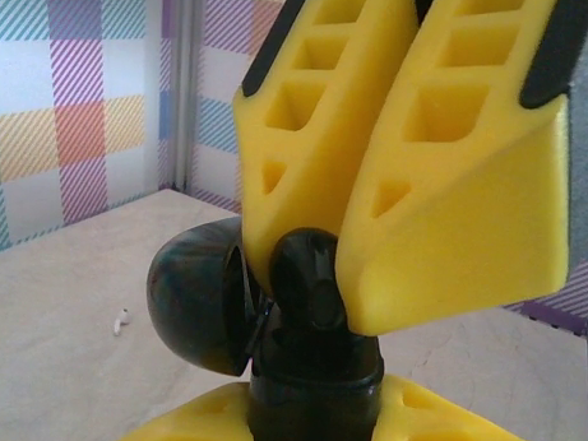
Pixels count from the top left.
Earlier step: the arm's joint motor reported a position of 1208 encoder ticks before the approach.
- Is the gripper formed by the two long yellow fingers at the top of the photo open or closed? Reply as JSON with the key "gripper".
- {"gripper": "closed"}
- Range to pixel column 51, row 1?
- Maybe 64.9 cm.
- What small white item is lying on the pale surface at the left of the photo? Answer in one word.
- Earbud
- How far does the tiny white earbud @ column 120, row 323 lie from the point of view of this shot?
- The camera is 54.8 cm from the tiny white earbud @ column 120, row 323.
- What is the direct line distance between pixel column 133, row 405 and the tiny white earbud @ column 120, row 323?
- Close to 12.2 cm.
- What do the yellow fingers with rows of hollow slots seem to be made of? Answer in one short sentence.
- They seem to be made of moulded plastic or rubber.
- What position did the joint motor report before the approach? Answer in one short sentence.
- The joint motor reported a position of 1208 encoder ticks.
